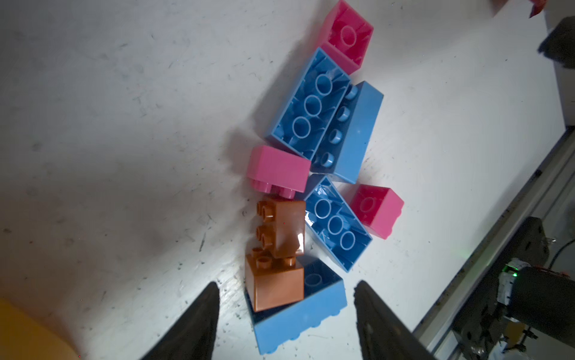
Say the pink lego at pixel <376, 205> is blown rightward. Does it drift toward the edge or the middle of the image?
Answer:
the edge
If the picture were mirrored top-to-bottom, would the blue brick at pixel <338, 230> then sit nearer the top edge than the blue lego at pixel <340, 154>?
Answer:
yes
